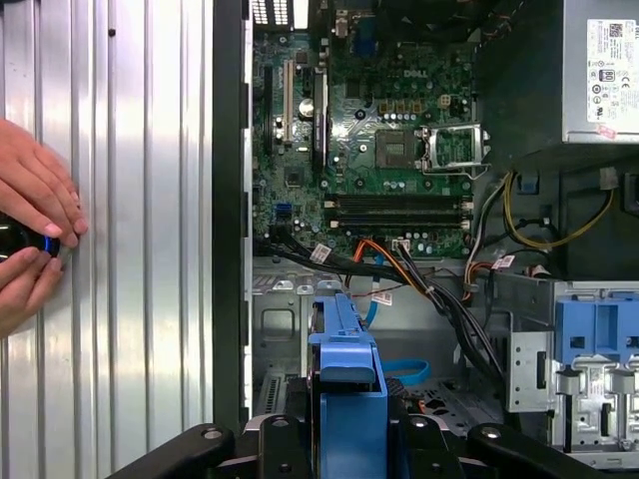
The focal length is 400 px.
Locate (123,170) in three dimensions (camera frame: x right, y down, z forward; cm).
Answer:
(-21.7, -8.4, 44.0)

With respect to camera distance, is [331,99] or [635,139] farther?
[331,99]

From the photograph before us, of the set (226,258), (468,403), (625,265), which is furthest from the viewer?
(468,403)

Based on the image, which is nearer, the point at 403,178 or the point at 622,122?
the point at 622,122

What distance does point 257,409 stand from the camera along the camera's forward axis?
1.158ft

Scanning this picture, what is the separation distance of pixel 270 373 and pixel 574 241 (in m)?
0.360

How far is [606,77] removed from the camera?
0.296 metres

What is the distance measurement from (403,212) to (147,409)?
14.27 inches

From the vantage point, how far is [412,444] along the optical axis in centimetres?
10.2

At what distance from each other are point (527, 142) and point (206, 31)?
14.08 inches

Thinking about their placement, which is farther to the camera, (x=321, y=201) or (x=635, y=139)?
(x=321, y=201)

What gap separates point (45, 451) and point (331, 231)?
40.5 centimetres

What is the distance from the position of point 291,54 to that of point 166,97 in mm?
147

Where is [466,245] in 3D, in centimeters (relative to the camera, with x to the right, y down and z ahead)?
(16.5, 0.1, 43.9)

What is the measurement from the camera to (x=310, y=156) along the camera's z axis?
1.408ft

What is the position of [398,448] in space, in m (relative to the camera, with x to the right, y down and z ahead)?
(0.023, 0.057, 0.111)

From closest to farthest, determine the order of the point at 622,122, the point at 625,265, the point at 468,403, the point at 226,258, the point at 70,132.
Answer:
1. the point at 226,258
2. the point at 622,122
3. the point at 625,265
4. the point at 468,403
5. the point at 70,132

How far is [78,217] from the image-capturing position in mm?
429

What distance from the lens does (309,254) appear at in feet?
1.208

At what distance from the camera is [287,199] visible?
0.428 meters

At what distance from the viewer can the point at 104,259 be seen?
440mm

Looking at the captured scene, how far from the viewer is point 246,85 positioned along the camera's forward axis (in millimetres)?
274

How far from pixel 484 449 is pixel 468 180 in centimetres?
37.5
